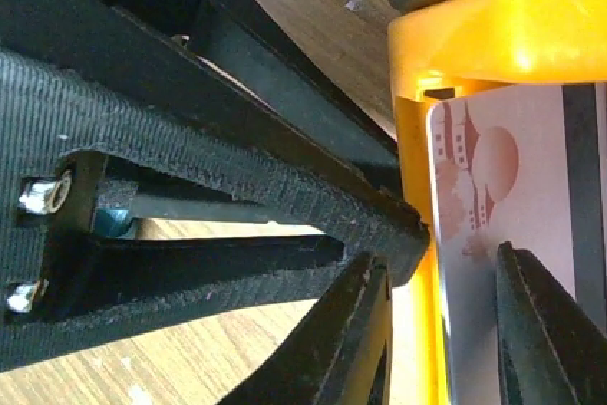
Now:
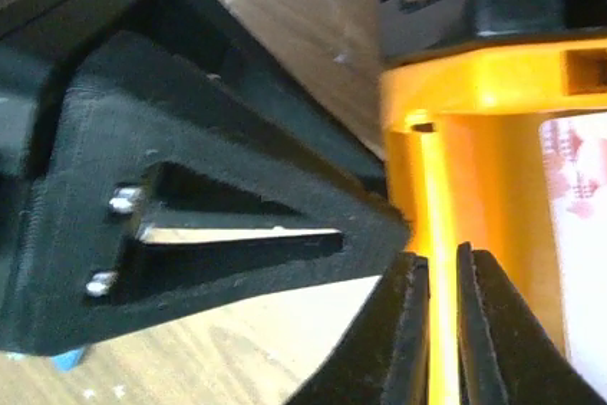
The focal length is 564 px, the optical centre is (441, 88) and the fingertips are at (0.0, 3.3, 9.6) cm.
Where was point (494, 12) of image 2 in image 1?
out of view
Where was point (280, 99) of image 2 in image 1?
[269, 66]
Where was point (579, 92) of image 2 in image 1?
out of view
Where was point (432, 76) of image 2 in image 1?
[448, 24]
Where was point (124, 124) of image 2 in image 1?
[21, 100]
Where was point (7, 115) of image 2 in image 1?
out of view
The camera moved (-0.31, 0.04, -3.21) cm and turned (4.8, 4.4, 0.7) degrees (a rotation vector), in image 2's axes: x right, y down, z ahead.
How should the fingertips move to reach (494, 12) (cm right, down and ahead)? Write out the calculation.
Match in image 1: out of view, so can't triangulate
Depth by eye ≈ 8.2 cm
Right of the camera = (x - centre x) × depth / focal length = (494 - 441) × 8.2 / 564 = 0.8 cm
Down from the camera = (y - centre y) × depth / focal length = (12 - 88) × 8.2 / 564 = -1.1 cm
Offset = (right, down, depth) - fingertips = (0.8, -1.1, 8.2) - (0.0, 3.3, 9.6) = (0.8, -4.4, -1.4) cm
Is that point where the fingertips would close? no
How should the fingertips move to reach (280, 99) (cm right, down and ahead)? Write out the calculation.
Match in image 1: (269, 66)
Lens distortion: small
With the camera's turn undone = (269, 66) rotated by (-4.8, -4.4, -0.7) degrees = (220, 116)
Shift in x = 220 - 280 = -60 px
Pixels from centre = 220 - 441 = -221 px
Depth = (focal length × move right - pixels from centre × move ahead) / shift = (564 × (-0.31) - (-221) × (-3.21)) / (-60) = (-174.84 - 709.41) / (-60) = -884.25 / (-60) = 14.7 cm
Right of the camera = (x - centre x) × depth / focal length = (280 - 441) × 14.7 / 564 = -4.2 cm
Down from the camera = (y - centre y) × depth / focal length = (99 - 88) × 14.7 / 564 = 0.3 cm
Offset = (right, down, depth) - fingertips = (-4.2, 0.3, 14.7) - (0.0, 3.3, 9.6) = (-4.2, -3.0, 5.1) cm
Is that point where the fingertips would close? no
